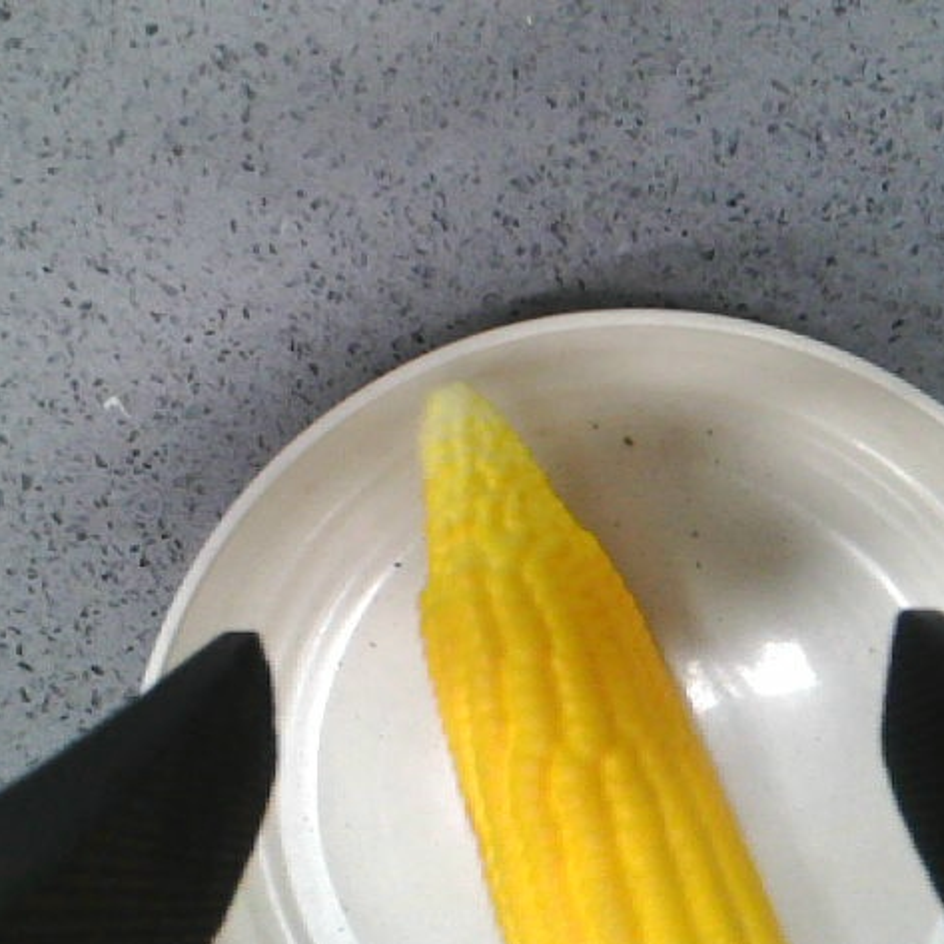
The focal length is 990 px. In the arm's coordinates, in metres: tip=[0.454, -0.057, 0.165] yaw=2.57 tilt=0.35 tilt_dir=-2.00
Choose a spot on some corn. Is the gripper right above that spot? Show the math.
Corn: pixel (597, 809)
Spot straight below the gripper: (580, 616)
Error right in the picture ≈ 0.004 m
Error up in the picture ≈ -0.026 m
Picture right, in the arm's axes = (cos(yaw), sin(yaw)) = (cos(2.57), sin(2.57)) = (-0.841, 0.541)
Picture up, in the arm's axes = (-sin(yaw), cos(yaw)) = (-0.541, -0.841)
Move = error right × picture right + error up × picture up = 0.004 × (-0.841, 0.541) + (-0.026) × (-0.541, -0.841) = (0.011, 0.024) m
Goal = tip + move = (0.454, -0.057) + (0.011, 0.024) = (0.465, -0.033) m
Distance to move = √(0.011² + 0.024²) = 0.026 m
Lined up (within 0.02 m)? 0.026 ≥ 0.02, so no
